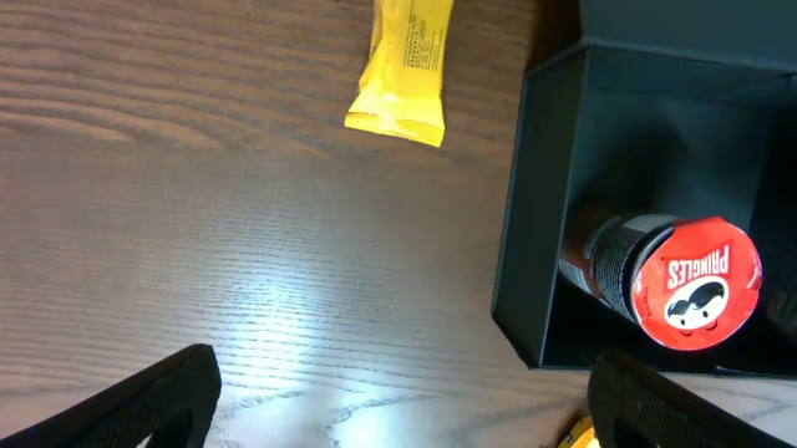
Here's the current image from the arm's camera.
Q: In the wrist camera image, what side-to-side and up-down translation aligns the tool tip with the long yellow packet at [405, 62]? [inches] Round it.
A: right 0 inches, then up 2 inches
Q: For this image, determine the depth of the long yellow packet at [405, 62]. [inches] Round it.
A: 10 inches
